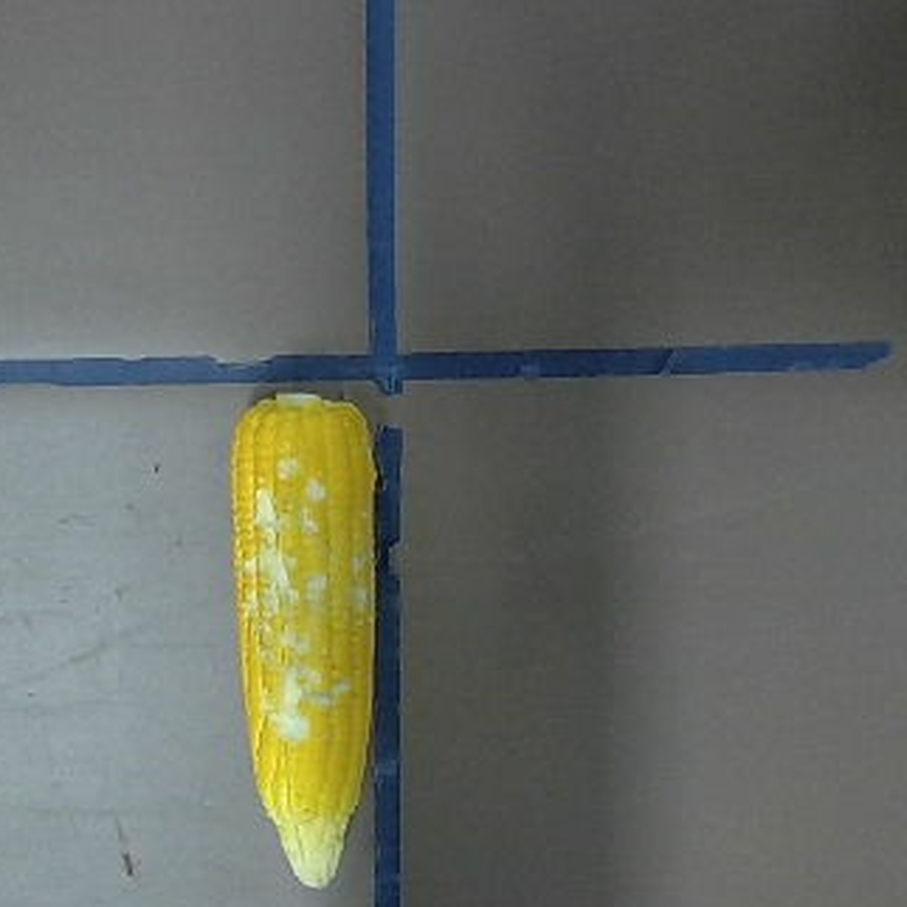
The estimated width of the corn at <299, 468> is 0.046m.
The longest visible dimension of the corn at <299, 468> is 0.180m.
